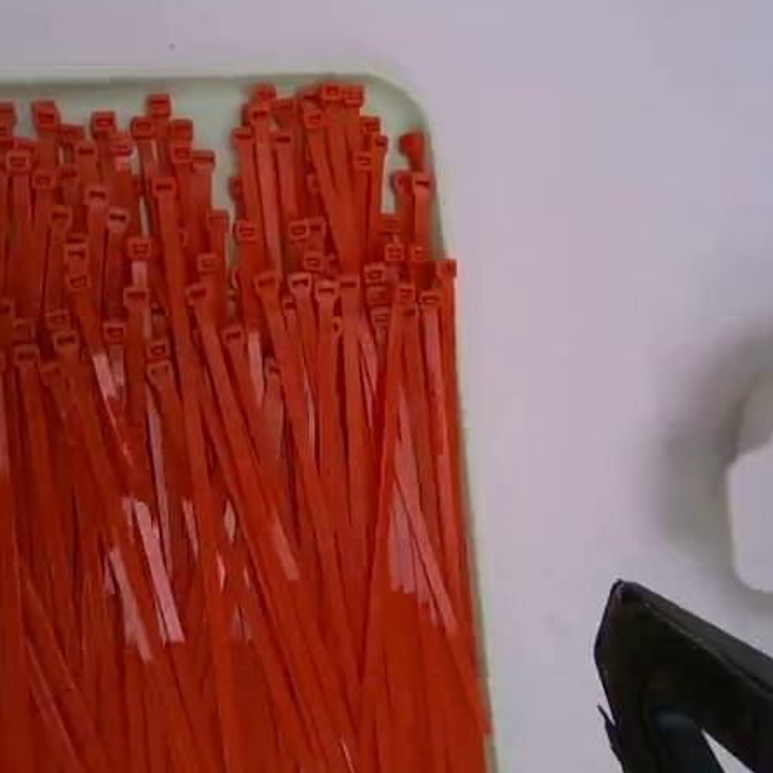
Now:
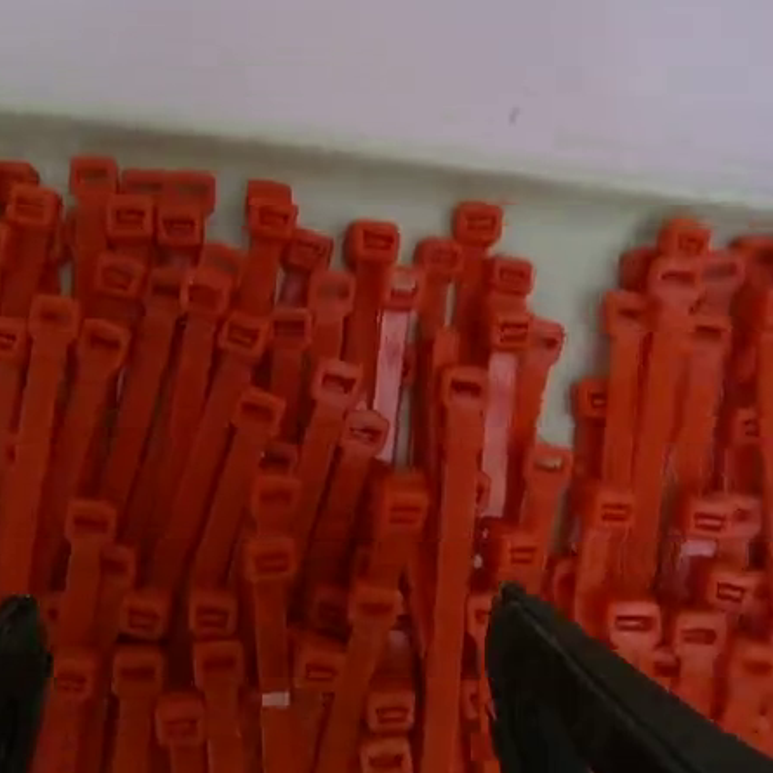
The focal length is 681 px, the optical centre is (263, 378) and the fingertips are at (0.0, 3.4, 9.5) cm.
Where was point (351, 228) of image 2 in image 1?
[91, 117]
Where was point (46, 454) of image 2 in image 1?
out of view
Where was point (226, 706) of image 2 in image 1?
[74, 360]
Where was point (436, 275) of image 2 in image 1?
[141, 134]
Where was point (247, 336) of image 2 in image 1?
[45, 179]
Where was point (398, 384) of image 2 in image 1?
[131, 191]
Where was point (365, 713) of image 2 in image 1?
[145, 350]
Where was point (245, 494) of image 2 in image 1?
[62, 257]
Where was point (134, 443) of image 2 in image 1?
[0, 243]
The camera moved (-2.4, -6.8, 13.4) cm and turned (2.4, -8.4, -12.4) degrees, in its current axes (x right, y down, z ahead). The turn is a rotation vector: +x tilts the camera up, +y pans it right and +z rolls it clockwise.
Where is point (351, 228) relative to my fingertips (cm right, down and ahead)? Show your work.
Same point in image 1: (91, 117)
Lens distortion: small
Corrected for the turn = (91, 117) rotated by (-2.4, 8.4, 12.4) degrees = (250, 135)
Parallax in x = 250 - 351 = -101 px
Pixels from centre = 250 - 263 = -13 px
Depth = (focal length · move right - pixels from centre · move ahead) / parallax = (681 · (-2.4) - (-13) · 13.4) / (-101) = (-1634.4 - (-174.2)) / (-101) = -1460.2 / (-101) = 14.5 cm
Right of the camera = (x - centre x) · depth / focal length = (351 - 263) · 14.5 / 681 = 1.9 cm
Down from the camera = (y - centre y) · depth / focal length = (228 - 378) · 14.5 / 681 = -3.2 cm
Offset = (right, down, depth) - fingertips = (1.9, -3.2, 14.5) - (0.0, 3.4, 9.5) = (1.9, -6.6, 5.0) cm
Between the fingers? no
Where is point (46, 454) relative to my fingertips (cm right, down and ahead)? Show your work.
Same point in image 1: out of view, so can't triangulate
Depth ≈ 12.7 cm
Right of the camera = (x - centre x) · depth / focal length = (46 - 263) · 12.7 / 681 = -4.0 cm
Down from the camera = (y - centre y) · depth / focal length = (454 - 378) · 12.7 / 681 = 1.4 cm
Offset = (right, down, depth) - fingertips = (-4.0, 1.4, 12.7) - (0.0, 3.4, 9.5) = (-4.0, -2.0, 3.2) cm
Between the fingers? no
